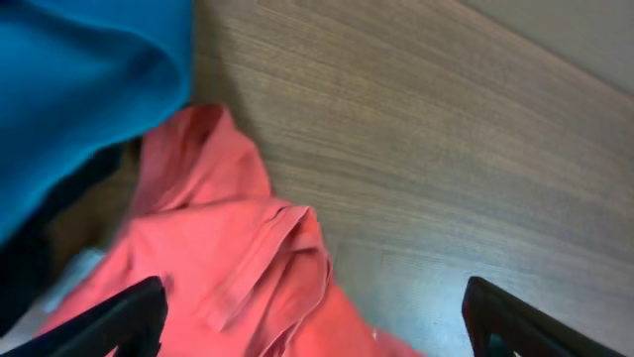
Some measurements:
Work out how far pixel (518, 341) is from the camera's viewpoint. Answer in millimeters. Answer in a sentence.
Pixel (518, 341) has a depth from the camera of 71 millimeters.
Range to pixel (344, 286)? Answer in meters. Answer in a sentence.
From where the picture was taken, pixel (344, 286) is about 0.221 meters away.
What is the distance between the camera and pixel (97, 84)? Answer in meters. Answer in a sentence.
The distance from the camera to pixel (97, 84) is 0.111 meters.
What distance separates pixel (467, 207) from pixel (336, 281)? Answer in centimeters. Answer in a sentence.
The distance of pixel (467, 207) from pixel (336, 281) is about 13.9 centimeters.
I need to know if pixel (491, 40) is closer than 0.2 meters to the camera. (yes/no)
no
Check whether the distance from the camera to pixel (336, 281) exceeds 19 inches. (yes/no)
no
